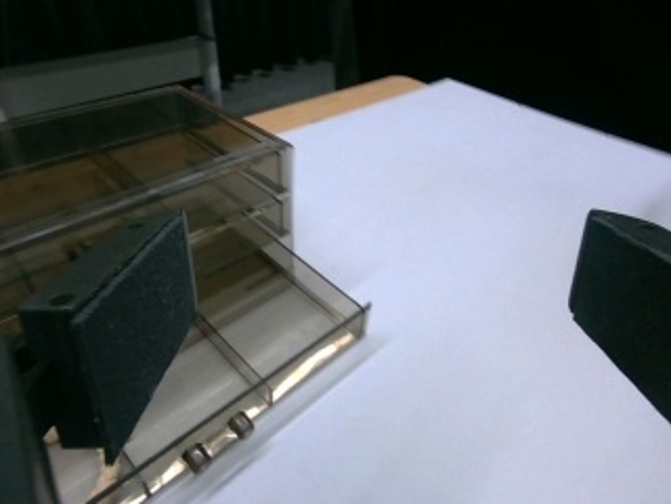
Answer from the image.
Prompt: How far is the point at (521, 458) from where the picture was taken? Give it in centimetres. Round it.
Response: 24 centimeters or so.

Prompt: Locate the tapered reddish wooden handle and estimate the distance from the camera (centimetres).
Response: No tapered reddish wooden handle in view, so I can't say.

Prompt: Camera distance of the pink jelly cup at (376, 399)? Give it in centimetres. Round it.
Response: I don't see the pink jelly cup anywhere in the frame.

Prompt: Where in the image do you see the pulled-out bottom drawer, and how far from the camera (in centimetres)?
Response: (263, 337), 29 centimeters

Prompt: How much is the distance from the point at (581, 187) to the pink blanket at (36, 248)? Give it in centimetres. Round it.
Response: This image doesn't seem to have a pink blanket in it.

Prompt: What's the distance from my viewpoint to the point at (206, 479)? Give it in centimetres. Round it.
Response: Approximately 22 centimeters.

